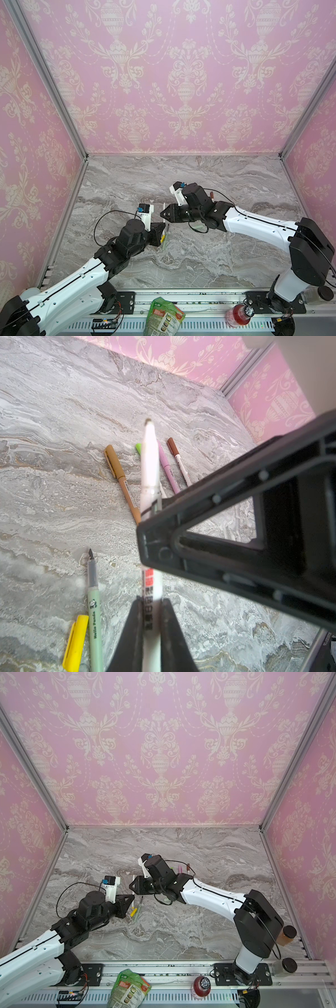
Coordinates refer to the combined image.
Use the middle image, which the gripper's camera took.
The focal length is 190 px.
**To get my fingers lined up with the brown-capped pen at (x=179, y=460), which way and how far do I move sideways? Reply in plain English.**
0.058m right.

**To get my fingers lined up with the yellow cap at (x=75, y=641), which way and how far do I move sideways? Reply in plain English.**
0.070m left.

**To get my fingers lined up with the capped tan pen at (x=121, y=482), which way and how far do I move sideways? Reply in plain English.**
0.044m left.

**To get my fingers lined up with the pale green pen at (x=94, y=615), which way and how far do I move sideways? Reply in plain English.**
0.057m left.

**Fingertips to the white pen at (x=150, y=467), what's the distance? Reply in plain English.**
The gap is 0.066m.

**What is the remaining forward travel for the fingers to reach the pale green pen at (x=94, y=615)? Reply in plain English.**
About 0.061m, forward only.

